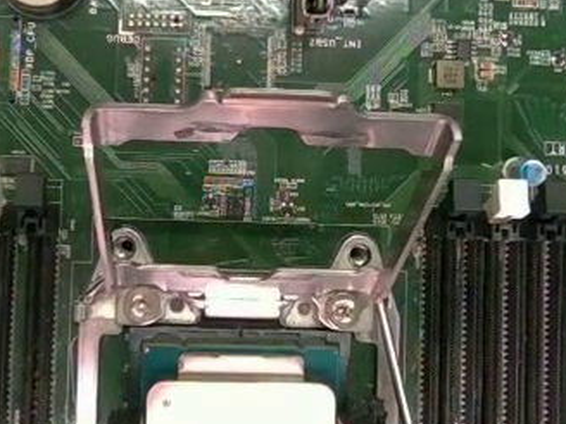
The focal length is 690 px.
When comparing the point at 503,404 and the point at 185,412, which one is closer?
the point at 185,412

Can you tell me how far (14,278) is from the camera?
6.16 inches

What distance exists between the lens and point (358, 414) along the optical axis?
6.12 inches

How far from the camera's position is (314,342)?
163 mm

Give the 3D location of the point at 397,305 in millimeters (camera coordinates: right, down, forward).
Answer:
(27, 22, 171)

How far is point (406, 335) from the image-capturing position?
17.1 centimetres

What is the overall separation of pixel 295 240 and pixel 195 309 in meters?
0.03

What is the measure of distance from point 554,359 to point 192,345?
85mm

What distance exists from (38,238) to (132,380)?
0.04 metres

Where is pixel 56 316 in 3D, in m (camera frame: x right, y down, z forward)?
(-0.054, 0.025, 0.159)

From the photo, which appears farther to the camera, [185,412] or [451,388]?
[451,388]

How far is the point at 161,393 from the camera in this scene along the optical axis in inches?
6.02

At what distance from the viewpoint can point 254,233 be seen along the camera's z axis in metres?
0.17

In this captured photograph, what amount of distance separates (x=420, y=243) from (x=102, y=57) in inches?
3.52

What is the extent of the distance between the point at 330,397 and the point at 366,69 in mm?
77

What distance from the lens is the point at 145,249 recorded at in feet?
0.53

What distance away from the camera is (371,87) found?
0.557ft

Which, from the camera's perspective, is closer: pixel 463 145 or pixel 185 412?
pixel 185 412

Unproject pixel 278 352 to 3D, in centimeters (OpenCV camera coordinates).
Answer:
(-0.1, 3.2, 16.0)

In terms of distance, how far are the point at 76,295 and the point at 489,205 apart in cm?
9.7

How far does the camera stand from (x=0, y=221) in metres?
0.15
